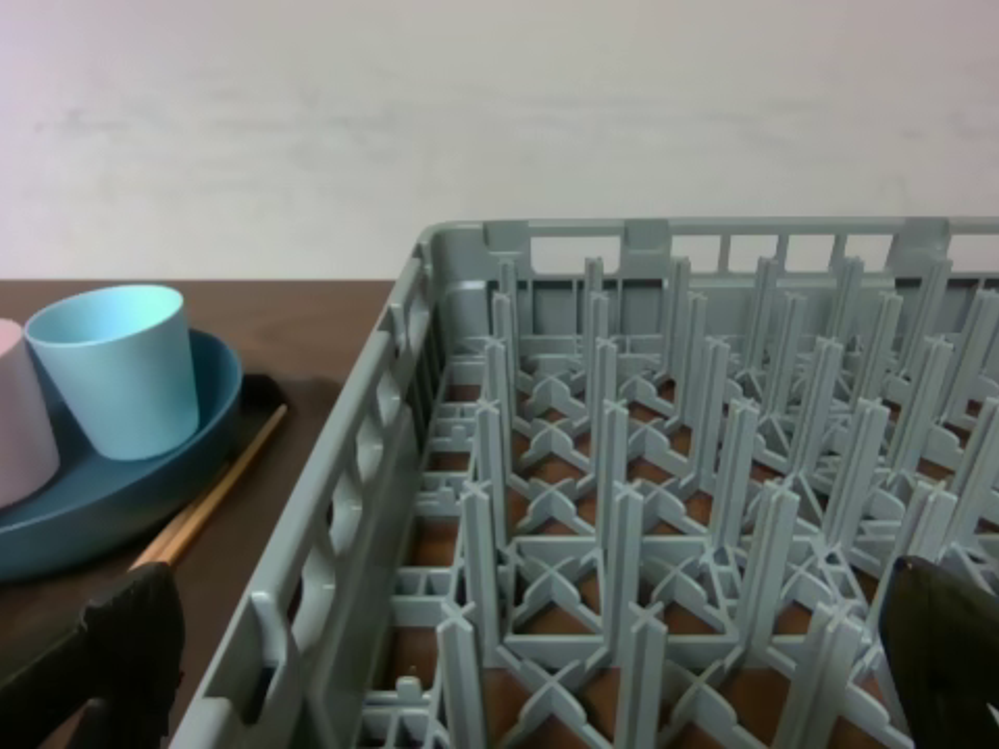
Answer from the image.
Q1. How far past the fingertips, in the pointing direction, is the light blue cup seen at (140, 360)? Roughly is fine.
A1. Approx. 24 centimeters.

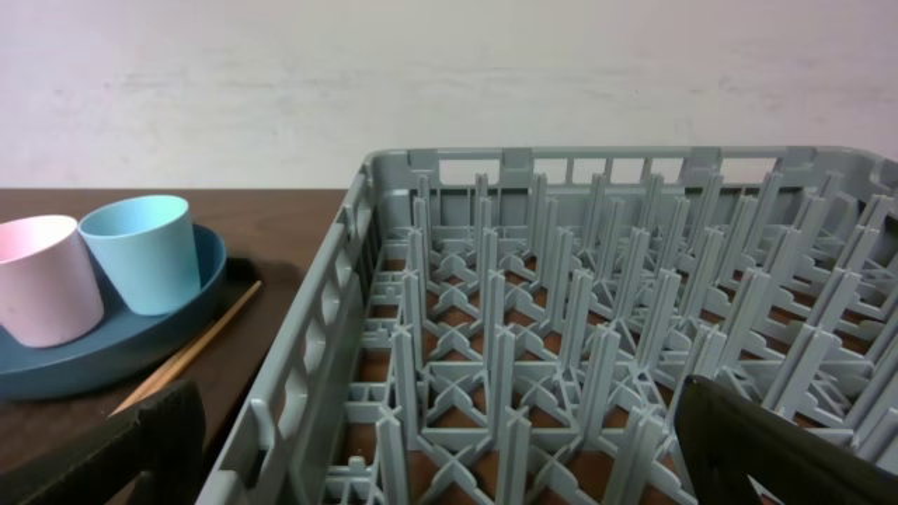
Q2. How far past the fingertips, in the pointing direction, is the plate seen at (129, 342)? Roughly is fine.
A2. Approx. 17 centimeters.

